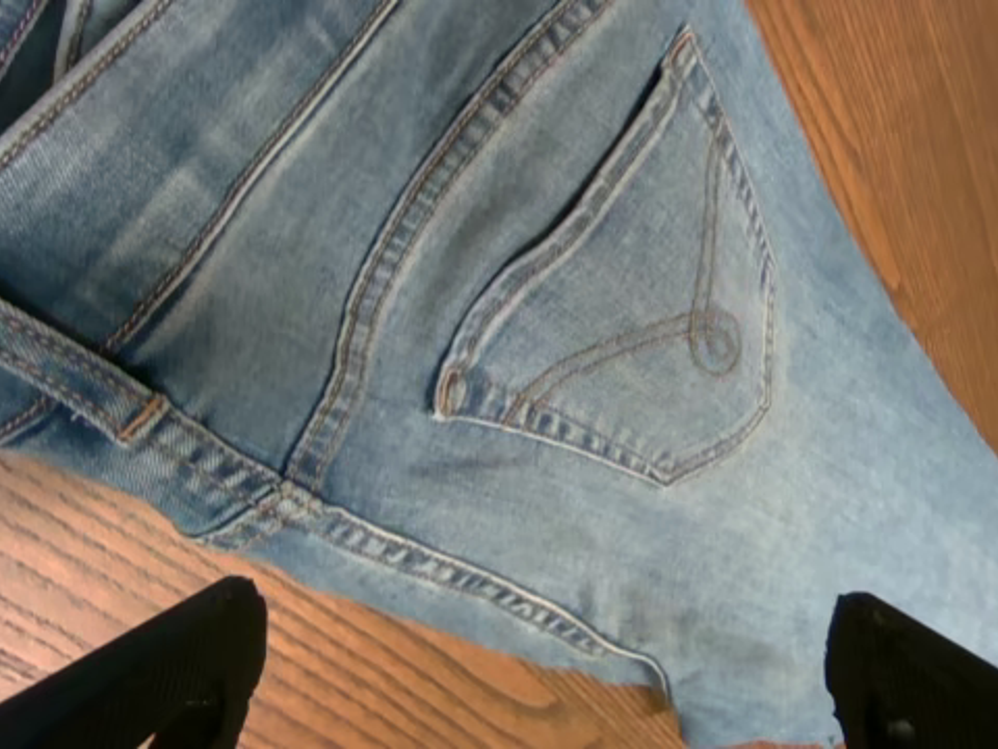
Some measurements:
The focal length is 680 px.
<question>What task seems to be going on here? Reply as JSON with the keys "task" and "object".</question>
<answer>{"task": "handling a garment, possibly to fold or straighten it", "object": "blue jeans"}</answer>
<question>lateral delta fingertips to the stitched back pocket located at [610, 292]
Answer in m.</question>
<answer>right 0.023 m</answer>
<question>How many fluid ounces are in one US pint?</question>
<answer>There are 16 US fluid ounces in one US pint.</answer>
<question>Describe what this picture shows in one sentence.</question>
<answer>A pair of faded blue jeans lies on a wooden surface, with two dark gripper fingers visible at the lower corners.</answer>
